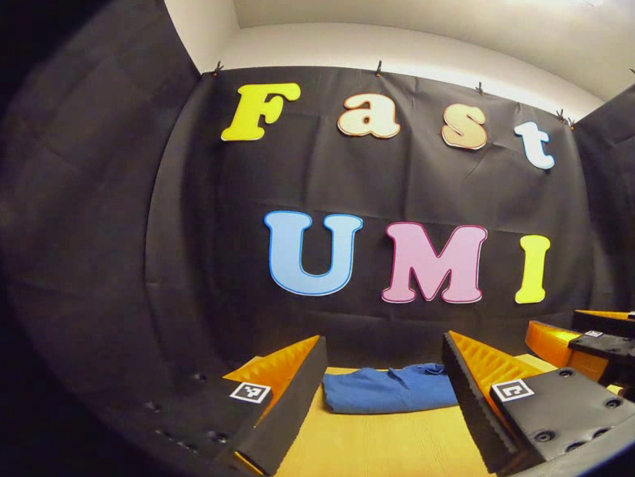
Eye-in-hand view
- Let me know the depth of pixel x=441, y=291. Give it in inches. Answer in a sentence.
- Pixel x=441, y=291 lies at roughly 27.5 in from the camera.
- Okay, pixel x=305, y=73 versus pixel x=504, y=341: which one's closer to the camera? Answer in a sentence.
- Comparing pixel x=305, y=73 with pixel x=504, y=341, the nearer to the camera is pixel x=504, y=341.
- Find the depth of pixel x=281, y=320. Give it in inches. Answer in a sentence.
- Seen from the camera, pixel x=281, y=320 lies at a depth of 31.2 in.
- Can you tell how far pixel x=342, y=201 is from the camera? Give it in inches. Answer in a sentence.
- The range from the camera to pixel x=342, y=201 is 29.8 in.
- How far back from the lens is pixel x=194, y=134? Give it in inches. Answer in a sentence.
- Relative to the camera, pixel x=194, y=134 sits at a depth of 33.8 in.
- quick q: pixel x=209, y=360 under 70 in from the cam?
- yes
